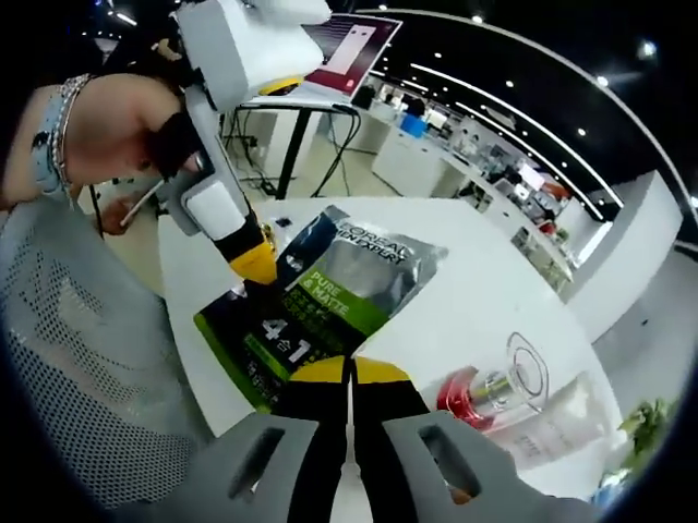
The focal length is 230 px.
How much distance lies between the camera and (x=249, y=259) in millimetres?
127

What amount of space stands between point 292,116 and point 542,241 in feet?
8.73

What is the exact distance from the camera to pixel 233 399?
152 millimetres

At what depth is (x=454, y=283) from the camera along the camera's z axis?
41.7 cm

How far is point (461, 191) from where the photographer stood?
3.39 meters

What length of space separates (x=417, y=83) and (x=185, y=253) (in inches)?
232.77

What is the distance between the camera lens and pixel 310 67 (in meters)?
0.09

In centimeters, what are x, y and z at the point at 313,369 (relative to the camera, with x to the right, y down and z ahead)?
(-1.6, 4.9, 9.0)

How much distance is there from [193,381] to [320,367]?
5.83 inches

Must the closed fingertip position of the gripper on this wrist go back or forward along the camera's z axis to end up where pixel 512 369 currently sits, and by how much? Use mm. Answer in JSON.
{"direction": "back", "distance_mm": 51}

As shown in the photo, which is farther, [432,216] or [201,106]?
[432,216]

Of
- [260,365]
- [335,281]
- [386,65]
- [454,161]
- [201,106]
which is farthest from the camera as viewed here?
[386,65]

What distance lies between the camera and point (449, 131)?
15.241 feet

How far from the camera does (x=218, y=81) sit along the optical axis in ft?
0.20

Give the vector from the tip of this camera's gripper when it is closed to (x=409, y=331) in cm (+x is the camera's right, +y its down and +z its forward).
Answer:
(6.5, 4.4, 15.9)

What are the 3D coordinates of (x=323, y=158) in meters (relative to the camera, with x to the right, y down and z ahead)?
(-0.359, -1.266, 2.770)

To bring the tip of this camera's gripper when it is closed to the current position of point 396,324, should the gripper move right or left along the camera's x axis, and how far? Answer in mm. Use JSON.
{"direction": "right", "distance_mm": 48}

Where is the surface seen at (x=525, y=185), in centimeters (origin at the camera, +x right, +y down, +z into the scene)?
(355.4, -145.3, 356.7)

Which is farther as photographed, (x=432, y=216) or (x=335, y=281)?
(x=432, y=216)

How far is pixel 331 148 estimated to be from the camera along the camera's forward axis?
3.20m

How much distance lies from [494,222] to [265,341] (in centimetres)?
238.4

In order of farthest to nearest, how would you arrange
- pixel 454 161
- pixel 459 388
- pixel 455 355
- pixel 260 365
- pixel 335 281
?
pixel 454 161 → pixel 455 355 → pixel 335 281 → pixel 260 365 → pixel 459 388

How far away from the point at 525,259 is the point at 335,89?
98.0 centimetres

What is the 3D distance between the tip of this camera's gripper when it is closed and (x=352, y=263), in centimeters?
6.0

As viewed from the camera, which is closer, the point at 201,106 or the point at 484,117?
the point at 201,106

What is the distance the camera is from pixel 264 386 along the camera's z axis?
0.379 feet

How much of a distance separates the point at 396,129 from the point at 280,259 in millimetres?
2956
